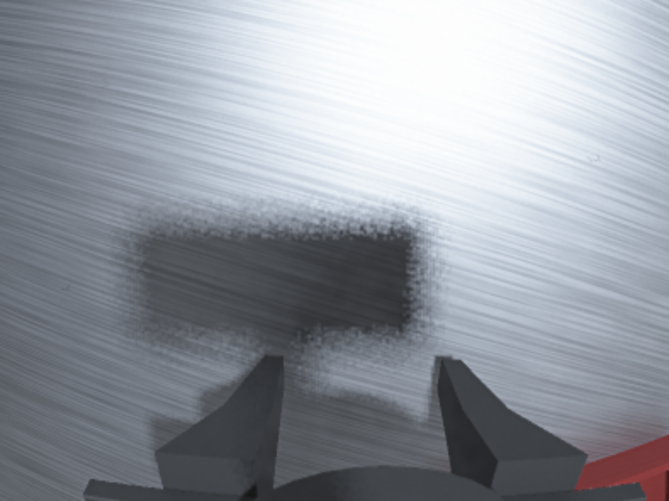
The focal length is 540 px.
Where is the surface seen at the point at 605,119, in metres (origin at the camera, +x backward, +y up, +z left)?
(-0.153, 0.041, -0.086)

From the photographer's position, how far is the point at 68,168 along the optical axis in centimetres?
17.2

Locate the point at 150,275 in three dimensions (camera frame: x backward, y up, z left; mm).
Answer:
(-178, -9, 63)

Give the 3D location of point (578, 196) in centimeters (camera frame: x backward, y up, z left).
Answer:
(-16.0, 1.7, -7.8)

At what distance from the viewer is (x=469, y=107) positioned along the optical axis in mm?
157

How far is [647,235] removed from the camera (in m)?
0.16

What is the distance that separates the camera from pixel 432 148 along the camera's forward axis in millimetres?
161

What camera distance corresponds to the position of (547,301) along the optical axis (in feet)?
0.55

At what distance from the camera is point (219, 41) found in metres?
0.16

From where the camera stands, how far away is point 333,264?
0.17m

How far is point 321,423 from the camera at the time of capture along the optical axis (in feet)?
0.61

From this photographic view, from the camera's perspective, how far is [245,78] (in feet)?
0.53
